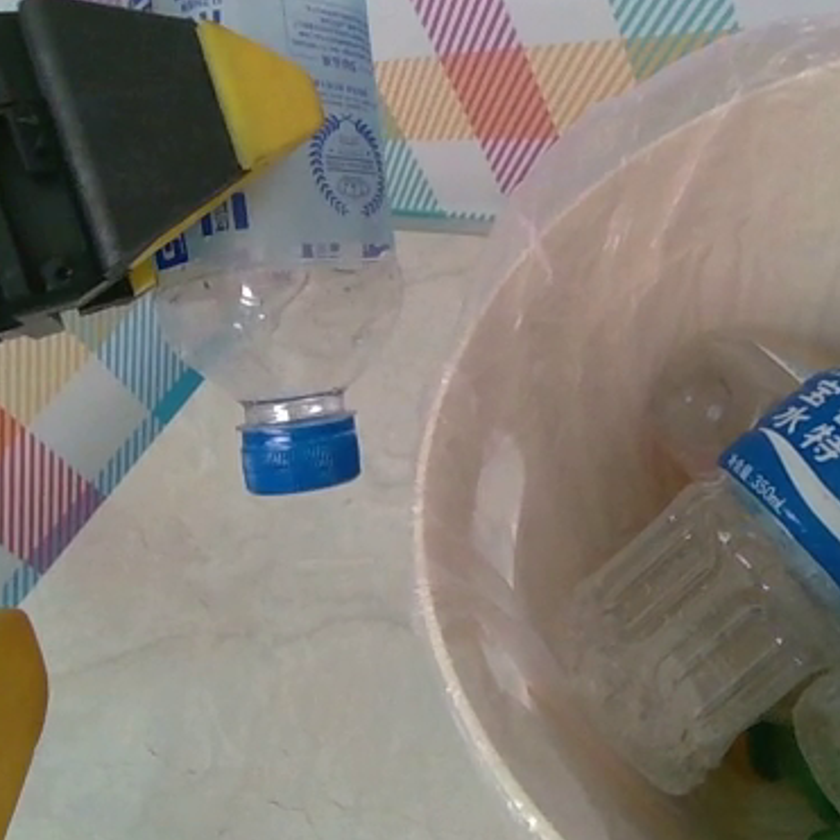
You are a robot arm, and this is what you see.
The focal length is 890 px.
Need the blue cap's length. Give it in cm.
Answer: 3.2
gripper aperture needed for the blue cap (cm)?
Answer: 1.9
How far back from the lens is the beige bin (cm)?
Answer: 31.2
